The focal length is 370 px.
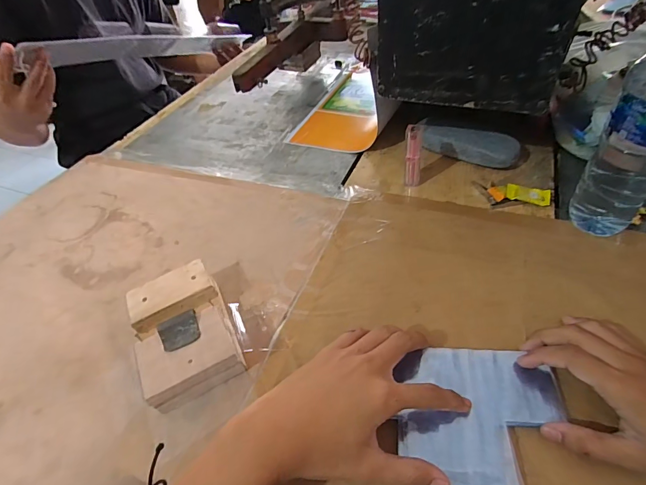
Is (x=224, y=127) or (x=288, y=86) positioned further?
(x=288, y=86)

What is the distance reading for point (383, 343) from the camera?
0.293 m

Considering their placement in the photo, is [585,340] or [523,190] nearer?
[585,340]

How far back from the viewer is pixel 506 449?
26.7 centimetres

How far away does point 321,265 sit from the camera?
42.2 centimetres

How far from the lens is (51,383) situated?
0.374 metres

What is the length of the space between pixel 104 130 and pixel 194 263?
2.802 ft

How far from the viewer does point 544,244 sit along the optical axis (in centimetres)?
40.3

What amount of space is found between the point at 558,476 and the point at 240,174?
517 mm

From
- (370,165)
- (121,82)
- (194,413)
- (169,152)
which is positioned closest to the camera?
(194,413)

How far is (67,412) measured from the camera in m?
0.353

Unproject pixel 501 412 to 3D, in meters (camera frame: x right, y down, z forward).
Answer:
(0.144, 0.136, 0.284)

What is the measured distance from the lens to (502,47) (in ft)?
1.226

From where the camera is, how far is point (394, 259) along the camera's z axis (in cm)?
40.8

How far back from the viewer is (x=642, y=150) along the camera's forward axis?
0.311 metres

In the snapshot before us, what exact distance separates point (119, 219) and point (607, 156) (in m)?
0.598

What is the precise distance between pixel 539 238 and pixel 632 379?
19.4cm

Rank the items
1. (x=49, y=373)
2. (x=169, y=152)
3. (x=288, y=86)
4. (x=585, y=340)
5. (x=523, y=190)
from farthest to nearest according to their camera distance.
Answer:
(x=288, y=86), (x=169, y=152), (x=523, y=190), (x=49, y=373), (x=585, y=340)

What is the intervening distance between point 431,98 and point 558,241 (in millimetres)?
226

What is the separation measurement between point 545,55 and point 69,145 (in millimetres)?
1128

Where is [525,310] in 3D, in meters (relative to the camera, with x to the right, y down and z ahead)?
(0.201, 0.067, 0.347)

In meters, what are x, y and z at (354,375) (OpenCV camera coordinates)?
(0.024, 0.095, 0.265)
